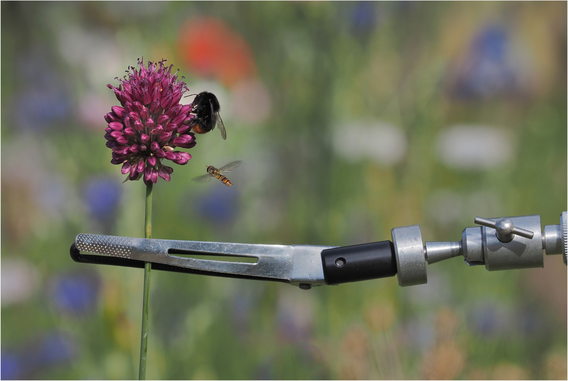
What depth does the camera see the blurred white flower at (370,141) at (cm)? Round it. Digits only.
44
Relative to the cylindrical metal fitting at (514,247), how far back does pixel (203,233) sit (cm)? Round it. Digits only.
21
Which is closer to the camera if you compare the blurred red poppy and the black rubber grip?
black rubber grip
distance from the black rubber grip at (359,262) to the blurred white flower at (370,141) (cm)? Round it. Digits only.
22
Camera distance of pixel (86,215) (cm)? Round it. Digits only.
41
Checking: how far is the purple allium flower head at (149,122) from my camera right now (cm)? Round it. Digits only.
22
What's the as-the-crow-flies distance from the cylindrical metal fitting at (514,247) to the blurred red poppy at (215,51) (cm)? Round it. Digits only.
27
How far do you reckon pixel (169,229) is from the purple allium flower head at (149,122) (cm)? Round it. Digits only.
20
